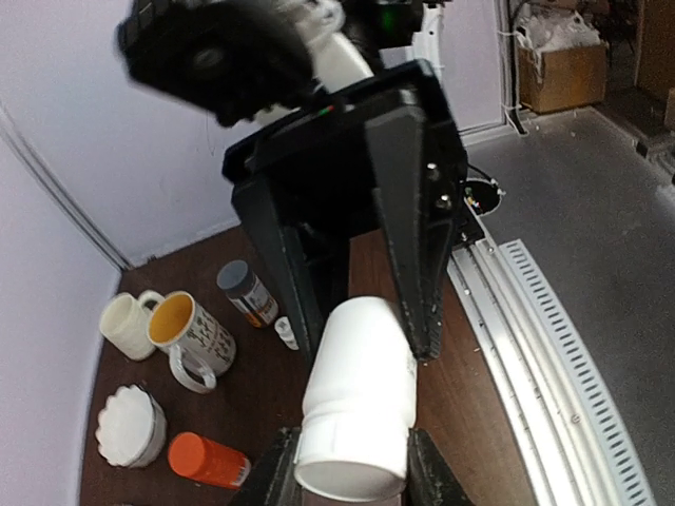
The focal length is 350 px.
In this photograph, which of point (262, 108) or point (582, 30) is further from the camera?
point (582, 30)

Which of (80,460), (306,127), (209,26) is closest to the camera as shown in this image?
(209,26)

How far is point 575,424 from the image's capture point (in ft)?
1.046

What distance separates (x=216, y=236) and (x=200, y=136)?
0.216 metres

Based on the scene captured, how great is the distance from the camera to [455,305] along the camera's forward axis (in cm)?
47.1

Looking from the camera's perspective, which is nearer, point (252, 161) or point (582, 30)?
point (252, 161)

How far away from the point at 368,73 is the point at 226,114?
0.200 ft

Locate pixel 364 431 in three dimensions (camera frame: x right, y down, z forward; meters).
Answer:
(0.004, 0.039, 0.076)

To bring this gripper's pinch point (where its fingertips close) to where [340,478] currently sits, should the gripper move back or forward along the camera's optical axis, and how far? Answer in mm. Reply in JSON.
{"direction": "back", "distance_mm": 18}

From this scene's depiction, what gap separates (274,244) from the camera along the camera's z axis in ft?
0.409

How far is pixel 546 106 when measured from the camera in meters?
0.678

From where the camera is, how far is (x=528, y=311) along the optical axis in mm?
428

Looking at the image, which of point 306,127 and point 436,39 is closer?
point 306,127

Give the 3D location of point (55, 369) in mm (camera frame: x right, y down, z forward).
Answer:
(-568, 206, 508)

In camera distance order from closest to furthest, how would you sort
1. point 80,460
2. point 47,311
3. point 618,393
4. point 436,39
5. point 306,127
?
point 306,127, point 618,393, point 436,39, point 80,460, point 47,311

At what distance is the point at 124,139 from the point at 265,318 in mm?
484

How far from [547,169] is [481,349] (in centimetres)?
38.9

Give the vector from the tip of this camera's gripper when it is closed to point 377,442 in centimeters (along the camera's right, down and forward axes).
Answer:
(0.6, -1.2, -1.9)

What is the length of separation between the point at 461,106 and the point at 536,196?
26.8cm

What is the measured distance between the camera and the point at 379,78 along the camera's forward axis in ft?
0.395

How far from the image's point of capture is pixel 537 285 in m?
0.447

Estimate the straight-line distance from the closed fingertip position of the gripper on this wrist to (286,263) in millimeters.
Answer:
65

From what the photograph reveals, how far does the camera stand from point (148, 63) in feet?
0.220

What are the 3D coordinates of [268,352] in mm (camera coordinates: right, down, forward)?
(-117, 132, 506)

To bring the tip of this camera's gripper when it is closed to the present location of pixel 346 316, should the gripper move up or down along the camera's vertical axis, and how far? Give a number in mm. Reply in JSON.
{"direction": "up", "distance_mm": 37}

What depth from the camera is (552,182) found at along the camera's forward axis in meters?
0.555
